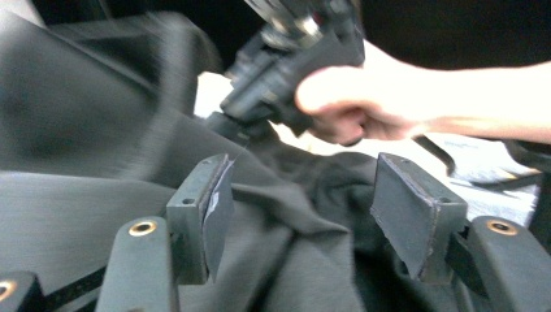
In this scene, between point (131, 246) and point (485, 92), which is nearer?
point (131, 246)

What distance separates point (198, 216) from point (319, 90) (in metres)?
0.113

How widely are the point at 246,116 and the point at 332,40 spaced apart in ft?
0.218

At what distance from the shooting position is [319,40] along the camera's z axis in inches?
6.47

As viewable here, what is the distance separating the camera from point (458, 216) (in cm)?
7.0

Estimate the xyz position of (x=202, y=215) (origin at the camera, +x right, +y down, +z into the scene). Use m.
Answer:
(-0.019, 0.015, 0.072)

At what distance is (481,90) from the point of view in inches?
8.39

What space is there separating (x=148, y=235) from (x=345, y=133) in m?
0.172

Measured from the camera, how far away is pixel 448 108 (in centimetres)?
20.9

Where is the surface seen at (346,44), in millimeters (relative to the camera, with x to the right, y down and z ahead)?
(42, -66, 168)

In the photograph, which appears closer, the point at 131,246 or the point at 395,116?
the point at 131,246

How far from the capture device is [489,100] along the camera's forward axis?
0.214 metres

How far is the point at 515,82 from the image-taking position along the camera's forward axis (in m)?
0.216

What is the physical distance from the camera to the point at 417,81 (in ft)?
0.655

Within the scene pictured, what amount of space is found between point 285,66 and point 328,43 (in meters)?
0.028

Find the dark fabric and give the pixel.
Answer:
[286,259]

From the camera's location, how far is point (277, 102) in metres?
0.165

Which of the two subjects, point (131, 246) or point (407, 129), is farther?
point (407, 129)
